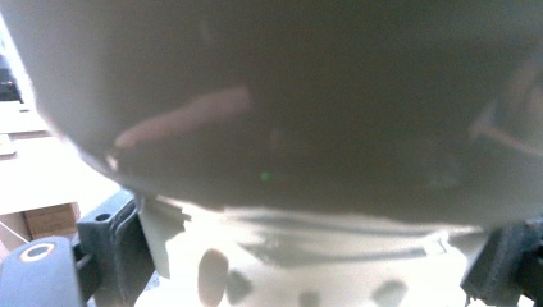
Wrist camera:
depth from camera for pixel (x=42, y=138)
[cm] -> ~117.1 centimetres.
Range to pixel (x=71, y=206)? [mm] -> ~1590 millimetres.
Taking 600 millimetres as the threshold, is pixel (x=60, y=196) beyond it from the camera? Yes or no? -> Yes.
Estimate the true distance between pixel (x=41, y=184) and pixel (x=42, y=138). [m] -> ~0.218 metres.
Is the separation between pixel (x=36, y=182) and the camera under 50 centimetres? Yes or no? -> No.
